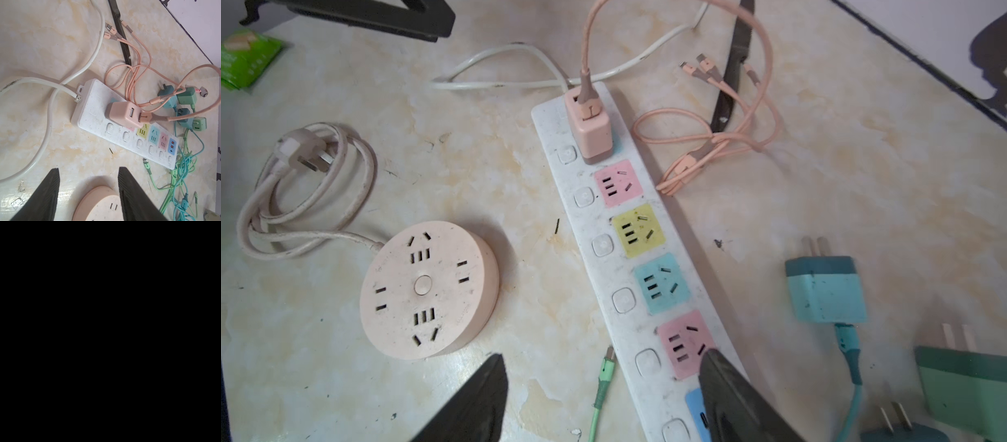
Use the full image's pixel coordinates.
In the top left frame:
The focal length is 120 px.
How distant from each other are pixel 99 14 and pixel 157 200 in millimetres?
439

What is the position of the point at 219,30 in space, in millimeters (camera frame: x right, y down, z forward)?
(403, -289, 547)

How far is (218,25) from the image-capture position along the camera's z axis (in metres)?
0.53

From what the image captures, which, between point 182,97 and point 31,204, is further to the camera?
point 182,97

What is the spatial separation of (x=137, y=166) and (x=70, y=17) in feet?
1.04

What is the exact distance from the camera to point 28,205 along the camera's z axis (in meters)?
0.06

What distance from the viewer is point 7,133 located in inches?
5.39

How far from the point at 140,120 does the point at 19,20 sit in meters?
0.21

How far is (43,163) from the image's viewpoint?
0.550 feet

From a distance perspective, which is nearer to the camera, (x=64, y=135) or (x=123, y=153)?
(x=64, y=135)

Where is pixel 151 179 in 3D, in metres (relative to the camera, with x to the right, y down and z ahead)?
(0.099, 0.162, 0.341)

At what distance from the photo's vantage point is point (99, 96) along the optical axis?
0.20m

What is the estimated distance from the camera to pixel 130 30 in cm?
27.7

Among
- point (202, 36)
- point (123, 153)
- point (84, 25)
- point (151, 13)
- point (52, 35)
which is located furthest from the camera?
point (202, 36)

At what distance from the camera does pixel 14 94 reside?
0.14m

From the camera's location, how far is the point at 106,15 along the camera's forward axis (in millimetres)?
246

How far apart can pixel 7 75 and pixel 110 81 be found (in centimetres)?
17.6

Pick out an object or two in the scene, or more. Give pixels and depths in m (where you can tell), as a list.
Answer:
- dark teal plug (182, 112)
- green plug (186, 96): 0.420 m
- pale teal plug (170, 104)
- peach plug (122, 115): 0.175 m
- mint plug (199, 124): 0.504 m
